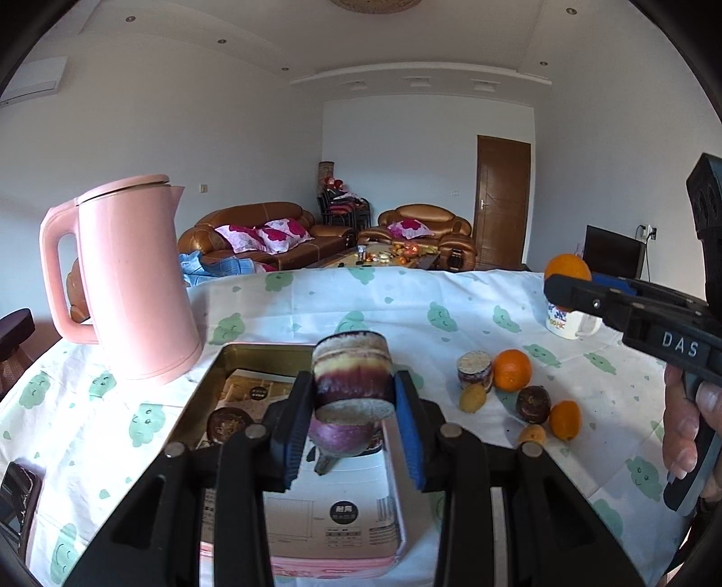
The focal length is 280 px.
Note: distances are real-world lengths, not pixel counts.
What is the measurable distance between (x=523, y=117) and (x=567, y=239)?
2296 mm

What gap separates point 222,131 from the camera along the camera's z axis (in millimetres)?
2333

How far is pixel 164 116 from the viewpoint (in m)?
1.620

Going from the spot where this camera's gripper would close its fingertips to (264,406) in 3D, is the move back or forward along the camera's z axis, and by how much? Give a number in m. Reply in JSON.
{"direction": "forward", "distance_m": 0.110}

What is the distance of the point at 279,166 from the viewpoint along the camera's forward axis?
335.5cm

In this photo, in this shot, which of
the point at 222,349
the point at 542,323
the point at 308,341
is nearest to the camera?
the point at 222,349

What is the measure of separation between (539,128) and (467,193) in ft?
5.494

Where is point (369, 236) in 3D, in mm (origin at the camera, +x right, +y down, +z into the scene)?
(211, -935, 3489)

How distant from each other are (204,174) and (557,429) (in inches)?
123.12

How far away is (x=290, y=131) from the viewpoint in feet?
11.043

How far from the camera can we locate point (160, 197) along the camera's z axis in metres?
0.221

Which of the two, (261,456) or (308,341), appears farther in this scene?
(308,341)

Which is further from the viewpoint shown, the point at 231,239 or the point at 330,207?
the point at 330,207

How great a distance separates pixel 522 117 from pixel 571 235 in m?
2.300

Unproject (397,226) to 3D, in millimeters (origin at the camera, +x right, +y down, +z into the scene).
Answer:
(576, -1075, 3454)

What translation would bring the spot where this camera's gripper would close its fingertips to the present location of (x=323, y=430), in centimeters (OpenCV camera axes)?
(-2.0, 4.6, 4.0)

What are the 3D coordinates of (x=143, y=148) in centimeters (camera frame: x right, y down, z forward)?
(-183.1, -140.3, 156.9)

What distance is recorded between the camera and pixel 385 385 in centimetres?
10.8

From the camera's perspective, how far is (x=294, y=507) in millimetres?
149

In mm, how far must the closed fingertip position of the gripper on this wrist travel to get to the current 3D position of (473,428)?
158

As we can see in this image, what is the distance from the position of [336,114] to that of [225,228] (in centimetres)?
320.6

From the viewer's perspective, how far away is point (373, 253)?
2.164m

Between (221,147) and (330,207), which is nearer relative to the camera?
(221,147)

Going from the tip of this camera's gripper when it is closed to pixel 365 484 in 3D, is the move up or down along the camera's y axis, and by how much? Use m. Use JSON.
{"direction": "down", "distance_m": 0.091}

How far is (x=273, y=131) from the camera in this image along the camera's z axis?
3.067m

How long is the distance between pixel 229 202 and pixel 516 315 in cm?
308.6

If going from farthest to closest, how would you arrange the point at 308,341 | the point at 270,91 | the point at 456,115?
1. the point at 456,115
2. the point at 270,91
3. the point at 308,341
